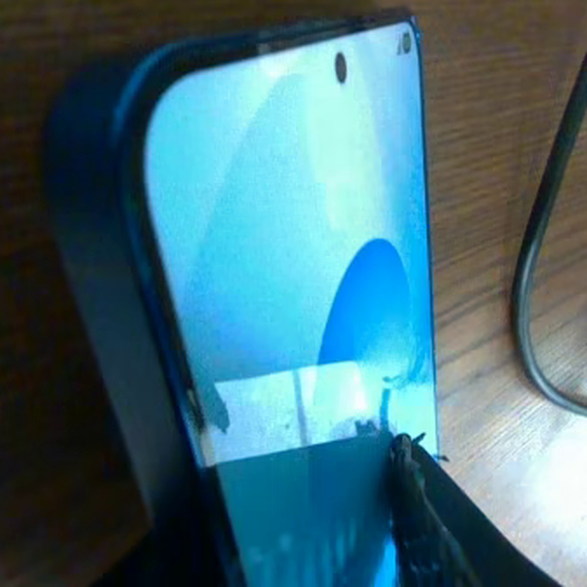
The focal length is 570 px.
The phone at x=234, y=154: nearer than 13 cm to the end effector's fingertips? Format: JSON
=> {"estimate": true}
